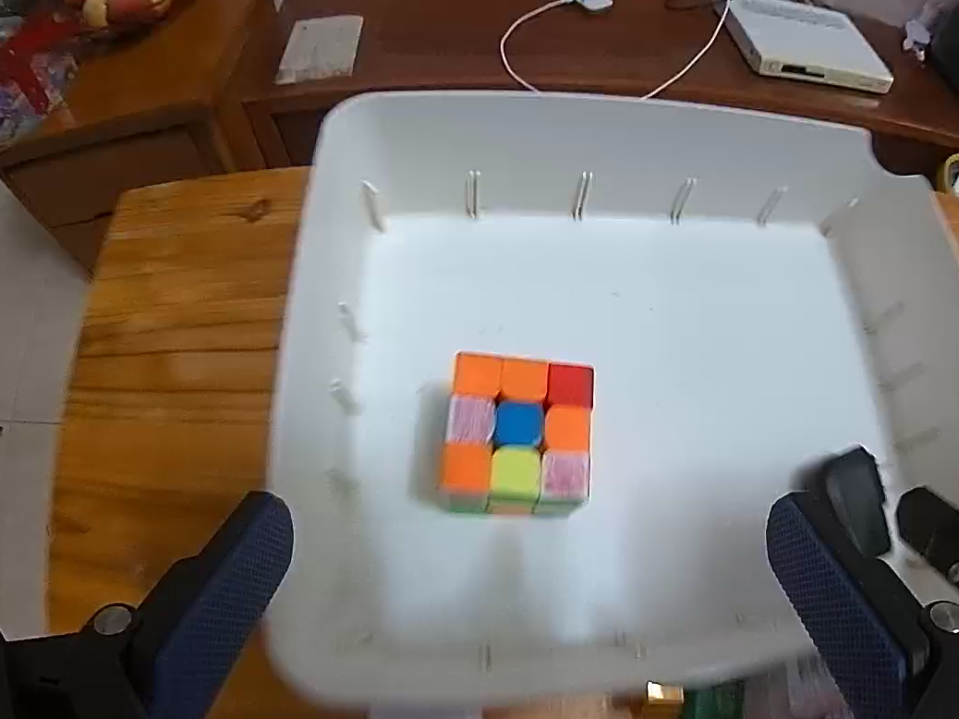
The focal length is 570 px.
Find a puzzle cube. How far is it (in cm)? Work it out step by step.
Location: (515, 456)
Edge pixels: (446, 431), (589, 440)
Size in pixels = √((589 − 446)² + (440 − 431)²) = 143 px
Physical size ≈ 5.3 cm
Depth = focal length × physical size / size in pixels = 570 × 5.3 / 143 = 21.1 cm
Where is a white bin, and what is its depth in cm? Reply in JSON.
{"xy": [782, 326], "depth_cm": 29.5}
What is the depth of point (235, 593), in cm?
8.1
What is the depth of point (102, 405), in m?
0.24
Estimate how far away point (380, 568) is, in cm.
22.6
